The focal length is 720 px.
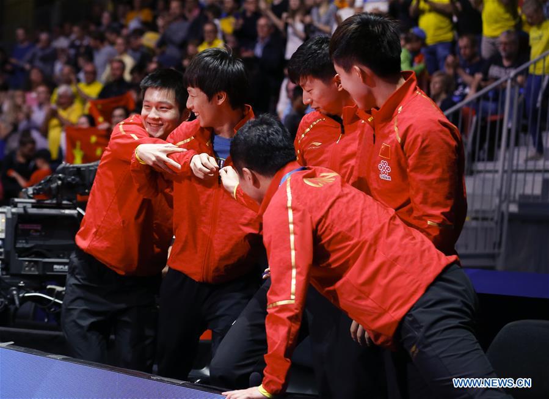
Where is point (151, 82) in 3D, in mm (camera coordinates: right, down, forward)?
(-632, -600, 3715)

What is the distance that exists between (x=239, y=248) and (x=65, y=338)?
4.42 feet

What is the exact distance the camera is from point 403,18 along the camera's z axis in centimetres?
848

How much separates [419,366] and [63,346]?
8.96 ft

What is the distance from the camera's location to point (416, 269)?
2451 millimetres

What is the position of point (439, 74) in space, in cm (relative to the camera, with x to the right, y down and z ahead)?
(168, -127, 736)

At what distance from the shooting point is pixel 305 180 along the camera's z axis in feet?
8.37

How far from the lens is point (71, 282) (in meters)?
3.81

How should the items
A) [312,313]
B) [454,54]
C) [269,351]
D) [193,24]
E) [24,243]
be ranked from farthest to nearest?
[193,24] → [454,54] → [24,243] → [312,313] → [269,351]

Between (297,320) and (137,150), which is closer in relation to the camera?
(297,320)

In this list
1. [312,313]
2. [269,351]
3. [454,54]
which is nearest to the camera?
[269,351]

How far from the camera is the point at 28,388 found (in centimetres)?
281

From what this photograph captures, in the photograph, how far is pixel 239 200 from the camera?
10.1 feet

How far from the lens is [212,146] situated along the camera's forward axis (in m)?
3.45

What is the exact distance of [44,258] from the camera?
458cm

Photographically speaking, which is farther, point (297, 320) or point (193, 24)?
point (193, 24)

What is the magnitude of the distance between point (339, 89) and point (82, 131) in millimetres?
6792

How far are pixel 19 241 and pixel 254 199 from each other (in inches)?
91.2

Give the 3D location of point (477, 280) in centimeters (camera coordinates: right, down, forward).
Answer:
(116, 46, 412)

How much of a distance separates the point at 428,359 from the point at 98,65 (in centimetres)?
1077

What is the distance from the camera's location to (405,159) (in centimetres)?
275

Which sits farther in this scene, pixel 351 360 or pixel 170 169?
pixel 170 169

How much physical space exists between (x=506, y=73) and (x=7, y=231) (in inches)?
195
